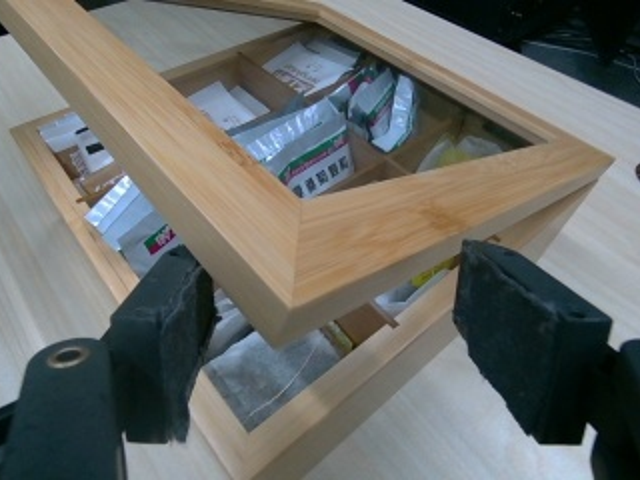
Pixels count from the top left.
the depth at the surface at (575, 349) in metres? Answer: 0.069 meters
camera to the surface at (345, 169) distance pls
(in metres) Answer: 0.245 meters
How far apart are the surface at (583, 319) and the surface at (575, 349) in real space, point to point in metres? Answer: 0.005 meters
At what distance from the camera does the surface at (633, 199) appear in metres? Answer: 0.339 meters
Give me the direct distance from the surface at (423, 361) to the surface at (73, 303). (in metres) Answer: 0.202 meters
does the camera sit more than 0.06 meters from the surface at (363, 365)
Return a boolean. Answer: true
